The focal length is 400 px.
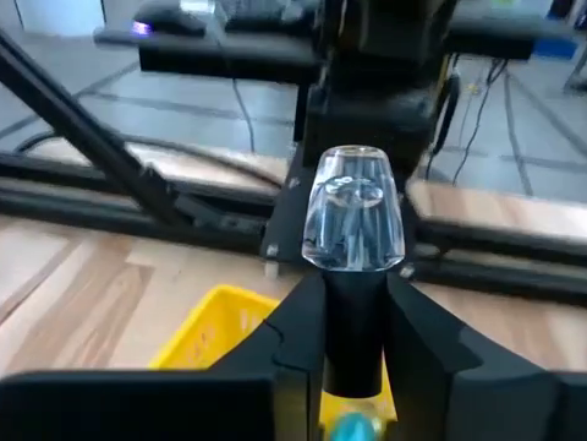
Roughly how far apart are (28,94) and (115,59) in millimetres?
3765

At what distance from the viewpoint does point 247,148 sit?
2.33 m

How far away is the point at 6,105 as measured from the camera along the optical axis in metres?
2.64

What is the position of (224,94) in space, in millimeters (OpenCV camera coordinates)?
(-519, -949, 3033)

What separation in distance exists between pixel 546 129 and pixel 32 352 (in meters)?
3.60

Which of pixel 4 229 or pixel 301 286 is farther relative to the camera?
pixel 4 229

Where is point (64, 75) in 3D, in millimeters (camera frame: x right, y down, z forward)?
(-1755, -1112, 3125)

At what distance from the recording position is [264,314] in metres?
0.23

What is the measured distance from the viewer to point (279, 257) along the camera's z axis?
0.31 meters

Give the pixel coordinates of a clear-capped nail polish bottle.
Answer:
[346, 263]

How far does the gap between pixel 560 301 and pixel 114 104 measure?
2930 mm

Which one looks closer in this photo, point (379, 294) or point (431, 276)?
point (379, 294)

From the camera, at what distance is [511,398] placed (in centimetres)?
4.3

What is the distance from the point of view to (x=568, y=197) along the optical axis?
7.096 ft

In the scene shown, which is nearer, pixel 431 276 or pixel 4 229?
pixel 431 276

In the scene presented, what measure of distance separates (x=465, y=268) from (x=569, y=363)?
98 mm

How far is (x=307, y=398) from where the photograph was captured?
0.198 feet

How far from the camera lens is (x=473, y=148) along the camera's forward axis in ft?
8.56
